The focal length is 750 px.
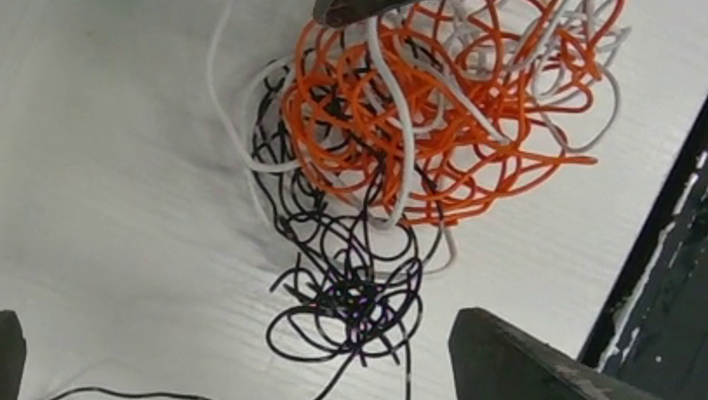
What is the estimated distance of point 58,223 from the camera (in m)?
0.255

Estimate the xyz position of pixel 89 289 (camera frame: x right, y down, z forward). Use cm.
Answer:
(-9.6, 3.2, 26.1)

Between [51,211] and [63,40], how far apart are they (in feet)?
0.195

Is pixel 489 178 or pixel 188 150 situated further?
pixel 489 178

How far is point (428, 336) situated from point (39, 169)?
0.161 metres

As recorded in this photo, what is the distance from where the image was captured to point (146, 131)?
0.260 meters

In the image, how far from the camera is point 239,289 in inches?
10.92

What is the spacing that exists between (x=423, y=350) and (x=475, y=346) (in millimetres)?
170

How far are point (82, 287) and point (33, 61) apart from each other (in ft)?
0.267

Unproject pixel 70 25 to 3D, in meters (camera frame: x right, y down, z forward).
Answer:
(-0.097, -0.060, 0.248)

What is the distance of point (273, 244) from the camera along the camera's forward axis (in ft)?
0.914

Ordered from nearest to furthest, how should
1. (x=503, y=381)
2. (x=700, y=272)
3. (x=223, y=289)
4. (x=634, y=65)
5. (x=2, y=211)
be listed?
(x=503, y=381) < (x=2, y=211) < (x=223, y=289) < (x=634, y=65) < (x=700, y=272)

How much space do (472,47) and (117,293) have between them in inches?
5.90

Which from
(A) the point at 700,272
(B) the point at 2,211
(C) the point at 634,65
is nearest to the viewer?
(B) the point at 2,211

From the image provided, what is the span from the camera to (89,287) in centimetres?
26.1

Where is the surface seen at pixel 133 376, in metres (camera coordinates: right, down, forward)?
(-0.083, 0.066, 0.270)

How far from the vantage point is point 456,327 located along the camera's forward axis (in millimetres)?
149

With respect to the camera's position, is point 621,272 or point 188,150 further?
point 621,272

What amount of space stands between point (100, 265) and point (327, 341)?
9.1 cm

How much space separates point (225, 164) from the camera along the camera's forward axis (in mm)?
269

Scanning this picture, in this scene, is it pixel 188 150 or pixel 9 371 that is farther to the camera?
pixel 188 150

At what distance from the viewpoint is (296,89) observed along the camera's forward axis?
0.807 feet

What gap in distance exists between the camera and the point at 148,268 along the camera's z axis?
0.874 ft
